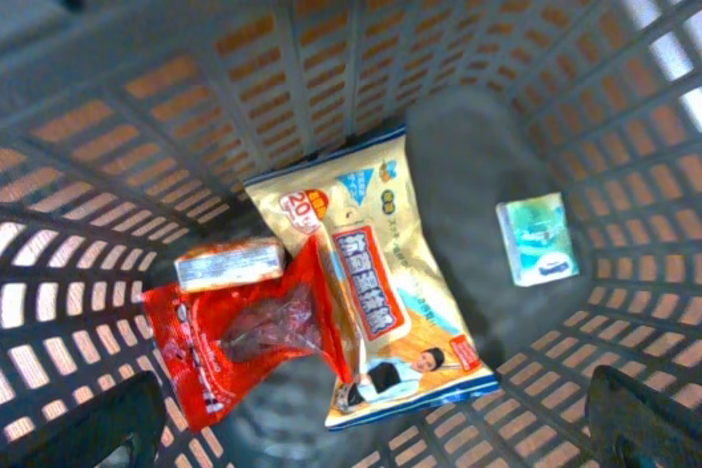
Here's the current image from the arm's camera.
Operator: How far should you strafe to line up with the green packet at 532,220?
Robot: right by 5.2 inches
Operator: how far is the green packet at 532,220 in front of gripper along the direction its pointing
Robot: about 10.7 inches
